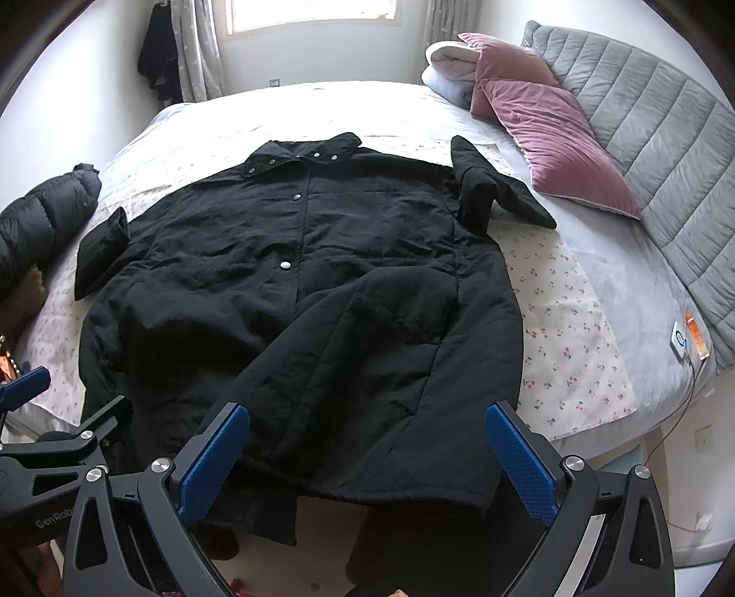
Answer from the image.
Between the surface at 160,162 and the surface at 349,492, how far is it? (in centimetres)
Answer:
~95.5 centimetres
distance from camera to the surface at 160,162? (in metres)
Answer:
Around 0.593 metres.
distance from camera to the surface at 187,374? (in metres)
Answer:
Estimated at 0.252 metres.
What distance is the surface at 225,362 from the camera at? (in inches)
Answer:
The depth is 10.5 inches.
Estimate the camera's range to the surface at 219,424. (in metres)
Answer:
I'd say 0.105 metres.
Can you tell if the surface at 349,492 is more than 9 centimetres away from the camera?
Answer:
Yes
